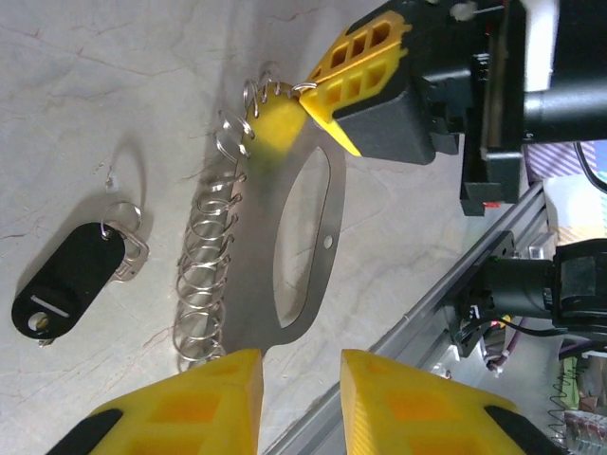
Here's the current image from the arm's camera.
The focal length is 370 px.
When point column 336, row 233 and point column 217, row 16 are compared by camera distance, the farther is point column 336, row 233.
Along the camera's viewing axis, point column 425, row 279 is 33.8 cm out.
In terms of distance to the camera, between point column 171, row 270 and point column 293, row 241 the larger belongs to point column 293, row 241.
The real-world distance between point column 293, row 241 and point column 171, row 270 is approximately 7.9 cm.
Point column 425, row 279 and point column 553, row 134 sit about 21.9 cm from each other.
